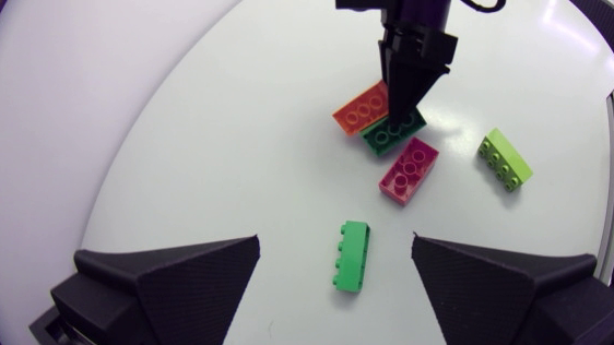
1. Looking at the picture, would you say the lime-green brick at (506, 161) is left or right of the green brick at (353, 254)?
right
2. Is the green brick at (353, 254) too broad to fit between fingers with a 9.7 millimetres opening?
yes
